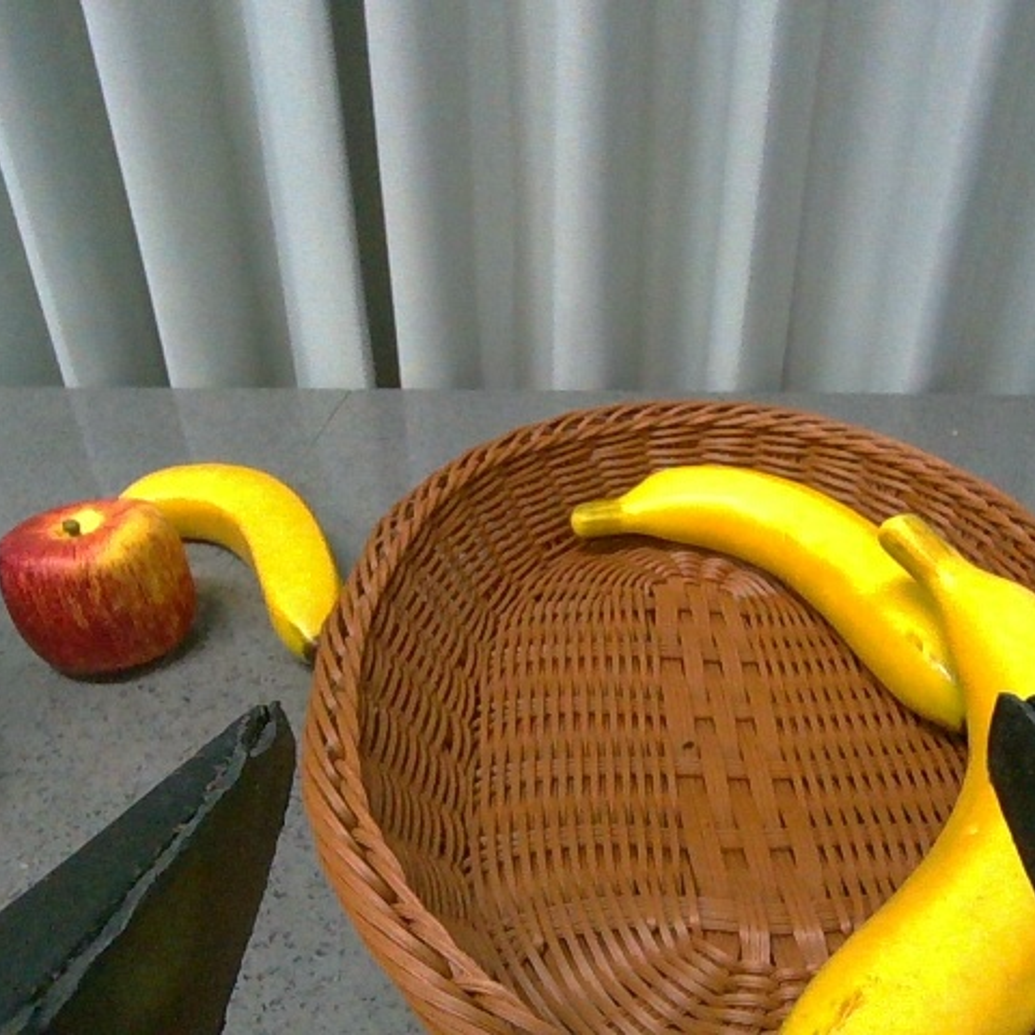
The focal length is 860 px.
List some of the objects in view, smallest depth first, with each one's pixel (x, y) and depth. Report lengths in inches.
- yellow banana: [824, 550]; 13.6 in
- yellow banana: [246, 512]; 15.5 in

